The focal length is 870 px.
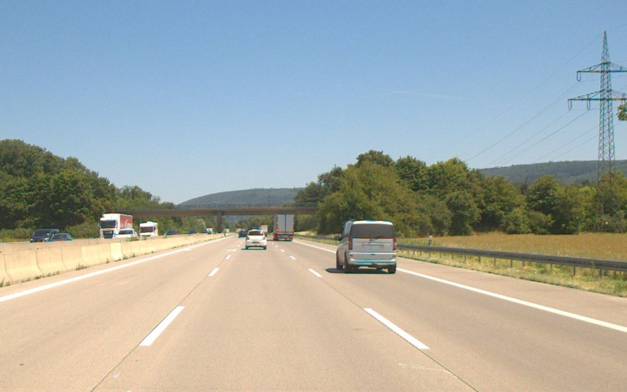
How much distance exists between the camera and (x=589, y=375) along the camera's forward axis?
958cm

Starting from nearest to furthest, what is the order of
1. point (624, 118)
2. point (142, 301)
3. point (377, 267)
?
1. point (142, 301)
2. point (377, 267)
3. point (624, 118)

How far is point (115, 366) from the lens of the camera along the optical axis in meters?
9.76

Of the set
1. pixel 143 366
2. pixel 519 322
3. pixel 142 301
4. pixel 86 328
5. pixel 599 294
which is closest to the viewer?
pixel 143 366

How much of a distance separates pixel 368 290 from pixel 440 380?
44.8 feet

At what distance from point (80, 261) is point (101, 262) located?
3.78 m

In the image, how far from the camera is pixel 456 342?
483 inches

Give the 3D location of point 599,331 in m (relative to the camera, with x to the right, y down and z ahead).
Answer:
(4.53, 2.05, 13.92)

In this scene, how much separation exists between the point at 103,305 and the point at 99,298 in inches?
83.6

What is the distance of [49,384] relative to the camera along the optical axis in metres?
8.45

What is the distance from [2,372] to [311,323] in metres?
6.30

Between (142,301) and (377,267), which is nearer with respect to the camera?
(142,301)

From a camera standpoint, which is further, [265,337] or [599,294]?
[599,294]

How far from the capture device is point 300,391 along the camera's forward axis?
8313mm

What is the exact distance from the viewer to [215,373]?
928 centimetres

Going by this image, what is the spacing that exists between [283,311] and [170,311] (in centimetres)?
216

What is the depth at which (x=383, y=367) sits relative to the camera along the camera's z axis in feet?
33.0

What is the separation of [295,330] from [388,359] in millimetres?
3157

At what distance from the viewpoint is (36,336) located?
12.3 meters

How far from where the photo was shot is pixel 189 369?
31.5 feet

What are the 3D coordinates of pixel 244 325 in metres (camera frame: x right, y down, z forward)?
(-1.15, 2.03, 14.24)

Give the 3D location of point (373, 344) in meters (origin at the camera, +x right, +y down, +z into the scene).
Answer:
(0.82, 1.94, 11.88)

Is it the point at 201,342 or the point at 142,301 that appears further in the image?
the point at 142,301
